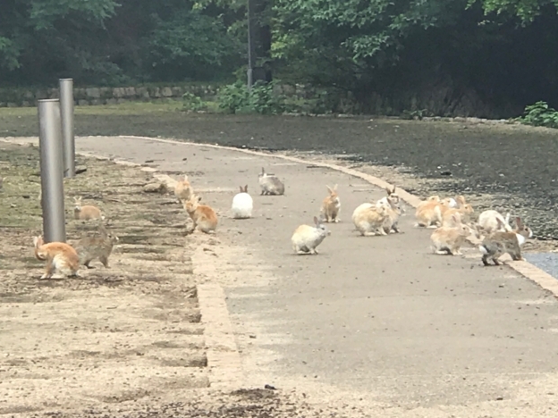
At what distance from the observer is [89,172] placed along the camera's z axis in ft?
73.7

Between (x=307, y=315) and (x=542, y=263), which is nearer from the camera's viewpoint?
(x=307, y=315)

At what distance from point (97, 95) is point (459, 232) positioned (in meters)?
49.3

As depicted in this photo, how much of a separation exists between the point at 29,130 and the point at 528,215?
78.5ft

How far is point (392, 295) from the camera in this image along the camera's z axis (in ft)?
34.4

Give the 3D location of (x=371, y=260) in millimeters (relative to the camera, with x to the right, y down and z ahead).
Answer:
(775, 430, 12355)

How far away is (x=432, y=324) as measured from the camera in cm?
927

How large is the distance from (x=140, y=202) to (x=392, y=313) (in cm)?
855

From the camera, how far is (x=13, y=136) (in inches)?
1351

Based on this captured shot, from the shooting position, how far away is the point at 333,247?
43.4 feet

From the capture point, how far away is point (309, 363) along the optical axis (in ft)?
26.9

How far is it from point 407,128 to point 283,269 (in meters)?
21.9

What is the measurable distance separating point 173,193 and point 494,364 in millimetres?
11191

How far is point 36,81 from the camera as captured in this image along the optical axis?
61454mm

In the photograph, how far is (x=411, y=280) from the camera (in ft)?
36.6

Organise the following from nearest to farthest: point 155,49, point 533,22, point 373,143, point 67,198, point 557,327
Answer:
1. point 557,327
2. point 67,198
3. point 373,143
4. point 533,22
5. point 155,49

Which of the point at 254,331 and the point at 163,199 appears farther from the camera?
the point at 163,199

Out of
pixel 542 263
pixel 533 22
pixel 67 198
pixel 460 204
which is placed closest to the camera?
pixel 542 263

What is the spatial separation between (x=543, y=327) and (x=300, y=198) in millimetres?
8886

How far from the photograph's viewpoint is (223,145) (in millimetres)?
29413

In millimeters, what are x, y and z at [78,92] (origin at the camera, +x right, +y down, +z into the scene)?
(-8226, -4782, 60420)

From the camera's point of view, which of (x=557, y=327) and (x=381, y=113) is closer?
(x=557, y=327)

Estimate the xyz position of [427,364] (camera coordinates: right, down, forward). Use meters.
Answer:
(0.81, 0.85, 8.07)
